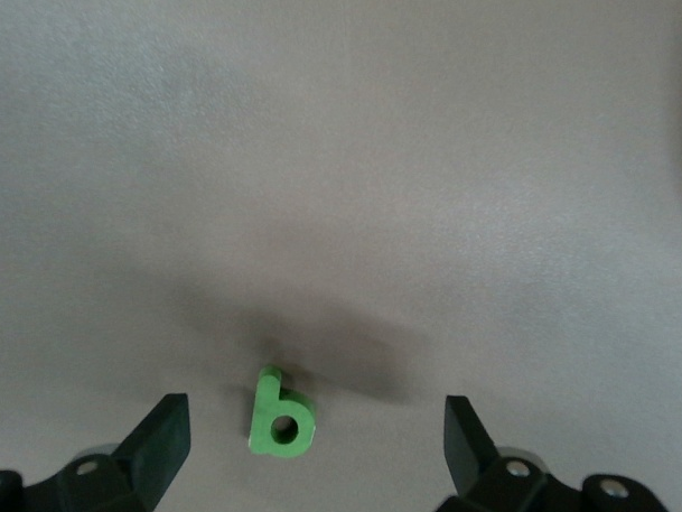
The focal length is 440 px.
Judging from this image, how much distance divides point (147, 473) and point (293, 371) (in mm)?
61

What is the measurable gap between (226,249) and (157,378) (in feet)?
0.187

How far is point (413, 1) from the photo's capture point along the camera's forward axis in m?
0.145

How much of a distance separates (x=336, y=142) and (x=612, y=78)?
10.0 centimetres

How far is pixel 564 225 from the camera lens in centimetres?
16.0

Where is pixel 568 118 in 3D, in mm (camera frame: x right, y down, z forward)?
(81, -49, 154)

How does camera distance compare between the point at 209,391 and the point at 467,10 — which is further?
the point at 209,391

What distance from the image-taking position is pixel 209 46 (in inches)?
5.72

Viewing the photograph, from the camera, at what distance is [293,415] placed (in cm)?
16.1

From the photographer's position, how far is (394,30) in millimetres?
147

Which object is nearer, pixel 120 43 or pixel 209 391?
pixel 120 43

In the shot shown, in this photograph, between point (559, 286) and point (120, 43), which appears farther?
point (559, 286)

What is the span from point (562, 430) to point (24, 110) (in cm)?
23.4

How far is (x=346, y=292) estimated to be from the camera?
0.531 ft

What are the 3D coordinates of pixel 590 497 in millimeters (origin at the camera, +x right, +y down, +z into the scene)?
(54, 53, 93)

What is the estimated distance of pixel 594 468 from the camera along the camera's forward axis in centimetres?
17.8

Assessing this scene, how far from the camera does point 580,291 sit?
0.165 m

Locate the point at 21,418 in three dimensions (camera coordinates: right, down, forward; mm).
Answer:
(-122, 62, 165)

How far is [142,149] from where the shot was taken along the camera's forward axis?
0.150 metres

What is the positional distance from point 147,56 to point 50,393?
0.423 ft

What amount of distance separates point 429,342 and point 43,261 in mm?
145
